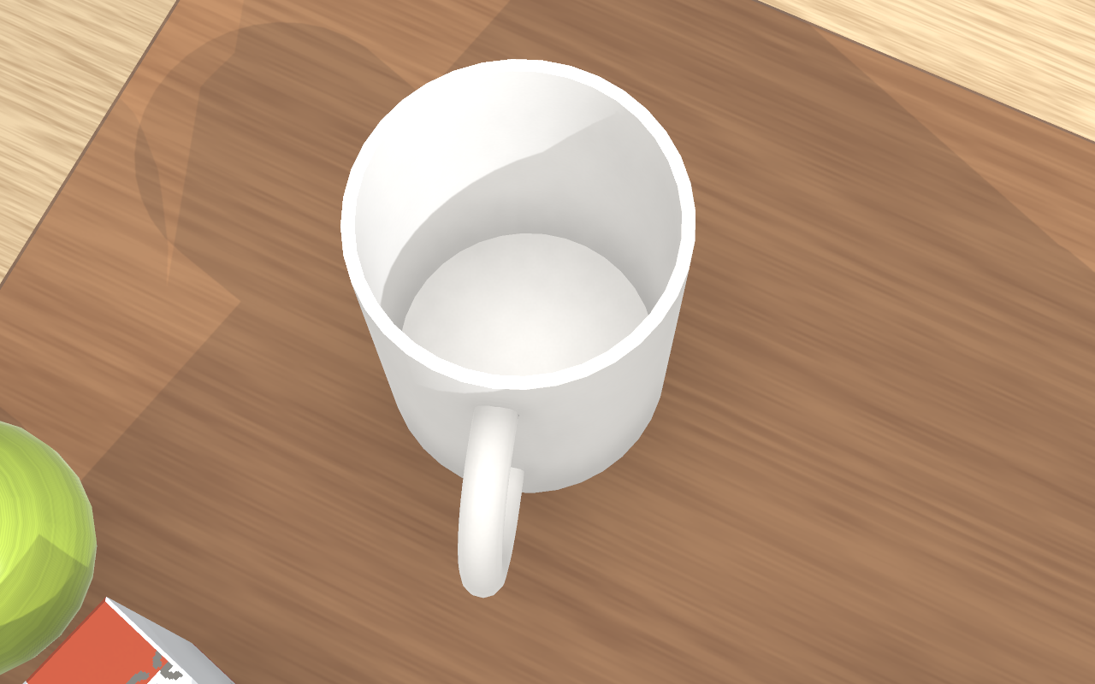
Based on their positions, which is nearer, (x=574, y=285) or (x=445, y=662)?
(x=445, y=662)

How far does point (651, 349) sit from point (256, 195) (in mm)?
158

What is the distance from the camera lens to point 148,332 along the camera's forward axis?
1.475 feet

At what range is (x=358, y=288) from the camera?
13.50 inches

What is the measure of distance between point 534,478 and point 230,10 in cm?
17.5

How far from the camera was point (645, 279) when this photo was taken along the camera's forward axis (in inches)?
16.92

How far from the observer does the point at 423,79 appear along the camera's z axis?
1.550 feet

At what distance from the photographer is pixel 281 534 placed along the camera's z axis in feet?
1.418

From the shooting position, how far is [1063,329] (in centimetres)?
44.8

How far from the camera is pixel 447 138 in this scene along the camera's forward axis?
38.1 centimetres

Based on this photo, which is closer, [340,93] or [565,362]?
[565,362]

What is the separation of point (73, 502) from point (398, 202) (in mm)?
110

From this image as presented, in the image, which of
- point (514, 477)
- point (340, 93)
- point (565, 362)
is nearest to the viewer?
point (514, 477)

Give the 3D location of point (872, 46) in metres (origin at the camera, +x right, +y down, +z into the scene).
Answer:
(0.233, -0.212, 1.149)

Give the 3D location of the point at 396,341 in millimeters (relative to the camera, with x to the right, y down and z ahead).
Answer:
(-32, 0, 339)

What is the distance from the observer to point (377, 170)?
0.361 meters

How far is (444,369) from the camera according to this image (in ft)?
1.107

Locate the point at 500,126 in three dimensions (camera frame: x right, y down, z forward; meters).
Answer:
(-0.011, -0.052, 0.384)

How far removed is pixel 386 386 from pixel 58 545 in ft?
0.330

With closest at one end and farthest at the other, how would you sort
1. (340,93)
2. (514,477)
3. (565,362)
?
1. (514,477)
2. (565,362)
3. (340,93)

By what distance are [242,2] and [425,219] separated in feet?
0.375

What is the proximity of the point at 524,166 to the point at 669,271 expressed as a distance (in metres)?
0.050

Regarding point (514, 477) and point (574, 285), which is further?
point (574, 285)
